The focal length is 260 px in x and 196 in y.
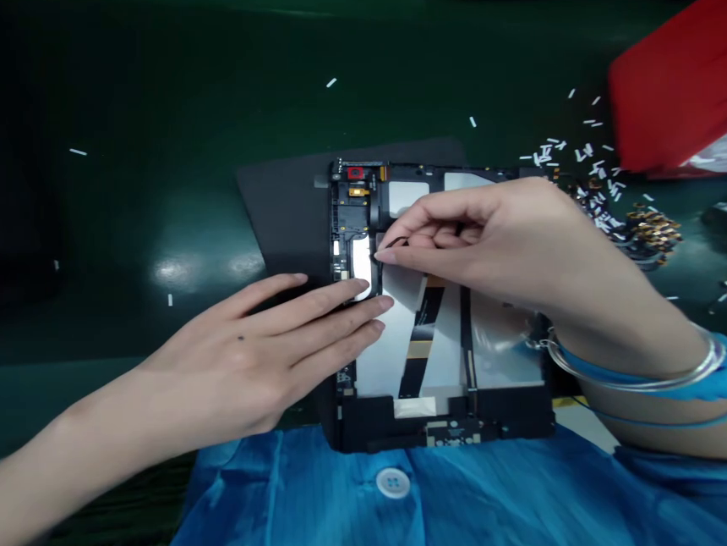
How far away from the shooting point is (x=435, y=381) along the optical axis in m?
0.185

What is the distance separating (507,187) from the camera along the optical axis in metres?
0.122

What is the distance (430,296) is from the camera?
17.9 cm

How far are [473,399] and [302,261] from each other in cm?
16.1

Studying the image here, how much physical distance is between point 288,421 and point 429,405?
3.82 inches

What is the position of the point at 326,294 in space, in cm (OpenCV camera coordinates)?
(-1.8, 1.4, 12.5)

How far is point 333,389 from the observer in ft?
0.523

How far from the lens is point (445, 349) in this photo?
0.635ft

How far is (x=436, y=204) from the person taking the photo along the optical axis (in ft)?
0.455

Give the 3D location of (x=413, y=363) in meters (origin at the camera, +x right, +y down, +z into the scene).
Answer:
(0.030, 0.077, 0.175)

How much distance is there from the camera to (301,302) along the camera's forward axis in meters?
0.117

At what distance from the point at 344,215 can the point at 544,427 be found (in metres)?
0.230

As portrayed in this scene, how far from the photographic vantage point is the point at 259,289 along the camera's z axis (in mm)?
118

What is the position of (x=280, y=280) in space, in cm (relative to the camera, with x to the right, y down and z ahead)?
(-4.2, 0.5, 12.6)

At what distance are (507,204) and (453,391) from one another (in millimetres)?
155

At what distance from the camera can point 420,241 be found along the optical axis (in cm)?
16.4
